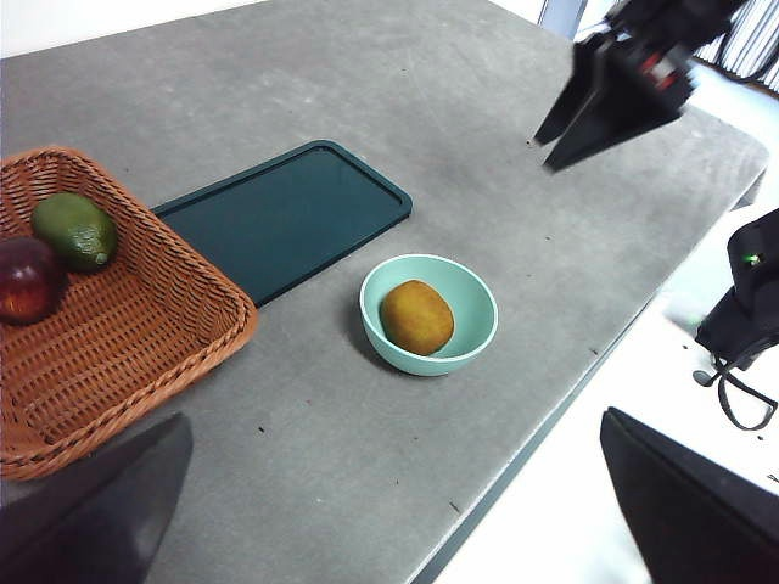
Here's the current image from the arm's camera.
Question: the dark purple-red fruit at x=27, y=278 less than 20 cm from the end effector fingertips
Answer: No.

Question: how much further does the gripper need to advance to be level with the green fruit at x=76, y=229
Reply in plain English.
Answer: 33.9 cm in the pointing direction.

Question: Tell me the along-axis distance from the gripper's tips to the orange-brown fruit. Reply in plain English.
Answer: Estimated 33.3 cm.

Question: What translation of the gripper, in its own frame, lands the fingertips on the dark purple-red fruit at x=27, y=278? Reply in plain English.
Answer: It's 27.9 cm to the left, 6.4 cm down and 28.8 cm forward in the gripper's frame.

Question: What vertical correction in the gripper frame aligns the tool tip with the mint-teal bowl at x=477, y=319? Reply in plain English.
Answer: The up/down offset of the mint-teal bowl at x=477, y=319 from the tool axis, in the gripper frame, is 12.6 cm down.

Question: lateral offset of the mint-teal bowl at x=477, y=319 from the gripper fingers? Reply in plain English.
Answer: My estimate is 7.0 cm to the right.

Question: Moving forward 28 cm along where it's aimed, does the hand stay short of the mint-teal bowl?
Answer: Yes.

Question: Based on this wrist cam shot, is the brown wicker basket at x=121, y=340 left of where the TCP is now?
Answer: Yes.

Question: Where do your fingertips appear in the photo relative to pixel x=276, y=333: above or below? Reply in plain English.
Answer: In the photo, the fingertips are below pixel x=276, y=333.

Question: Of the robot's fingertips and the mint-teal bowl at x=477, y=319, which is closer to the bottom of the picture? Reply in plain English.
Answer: The robot's fingertips are closer to the bottom edge than the mint-teal bowl at x=477, y=319.

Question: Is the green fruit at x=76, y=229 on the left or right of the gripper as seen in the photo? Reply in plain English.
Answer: I'm going with left.

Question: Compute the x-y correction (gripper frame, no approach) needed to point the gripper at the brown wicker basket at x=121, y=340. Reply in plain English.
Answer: The sideways and vertical offset from the gripper's axis to the brown wicker basket at x=121, y=340 is 22.7 cm to the left and 12.3 cm down.

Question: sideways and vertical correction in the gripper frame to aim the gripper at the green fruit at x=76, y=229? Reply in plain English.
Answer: The alignment correction needed for the green fruit at x=76, y=229 in the tool frame is 26.5 cm to the left and 3.9 cm down.

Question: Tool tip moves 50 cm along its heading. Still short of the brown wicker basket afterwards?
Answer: No.

